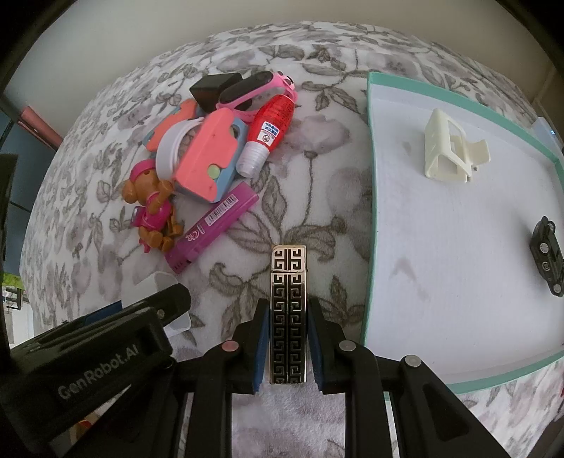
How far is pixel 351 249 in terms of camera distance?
0.128 metres

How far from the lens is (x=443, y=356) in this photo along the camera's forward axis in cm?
9.8

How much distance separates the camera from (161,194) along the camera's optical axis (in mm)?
127

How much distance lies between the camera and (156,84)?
24.5 cm

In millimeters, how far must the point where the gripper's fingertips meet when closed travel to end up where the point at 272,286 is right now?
24

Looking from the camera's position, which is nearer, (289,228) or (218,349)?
(218,349)

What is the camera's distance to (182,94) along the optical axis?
0.678 feet

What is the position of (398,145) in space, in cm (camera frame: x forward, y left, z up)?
(13.6, -8.6, 7.9)

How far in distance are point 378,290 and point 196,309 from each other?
0.118m

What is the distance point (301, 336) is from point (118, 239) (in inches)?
7.42

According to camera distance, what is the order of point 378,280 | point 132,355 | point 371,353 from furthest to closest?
point 378,280, point 371,353, point 132,355

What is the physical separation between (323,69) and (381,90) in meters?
0.078

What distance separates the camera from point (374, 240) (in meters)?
0.099

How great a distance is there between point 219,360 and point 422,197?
15.0 cm

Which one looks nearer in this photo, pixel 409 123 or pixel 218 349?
pixel 218 349

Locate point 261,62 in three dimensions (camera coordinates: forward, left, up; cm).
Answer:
(19.3, 3.1, 22.9)

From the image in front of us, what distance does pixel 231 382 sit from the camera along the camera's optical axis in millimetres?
64

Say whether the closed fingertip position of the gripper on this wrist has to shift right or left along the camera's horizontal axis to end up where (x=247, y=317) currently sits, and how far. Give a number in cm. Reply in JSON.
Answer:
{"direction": "left", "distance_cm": 2.5}

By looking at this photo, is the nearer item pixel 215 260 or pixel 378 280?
pixel 378 280

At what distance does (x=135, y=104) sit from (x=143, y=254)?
0.296m

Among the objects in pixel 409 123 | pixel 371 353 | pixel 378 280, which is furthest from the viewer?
pixel 409 123

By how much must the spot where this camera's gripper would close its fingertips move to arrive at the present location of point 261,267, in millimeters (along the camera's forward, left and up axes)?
(6, 17, 25)

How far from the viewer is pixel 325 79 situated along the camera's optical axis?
0.555 feet

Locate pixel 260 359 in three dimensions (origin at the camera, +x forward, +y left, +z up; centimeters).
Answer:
(7.8, 1.0, -4.4)

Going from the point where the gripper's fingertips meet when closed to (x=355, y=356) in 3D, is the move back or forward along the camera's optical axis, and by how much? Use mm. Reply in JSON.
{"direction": "back", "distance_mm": 57}

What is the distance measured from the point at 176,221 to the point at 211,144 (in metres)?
0.066

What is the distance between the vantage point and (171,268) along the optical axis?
0.136 metres
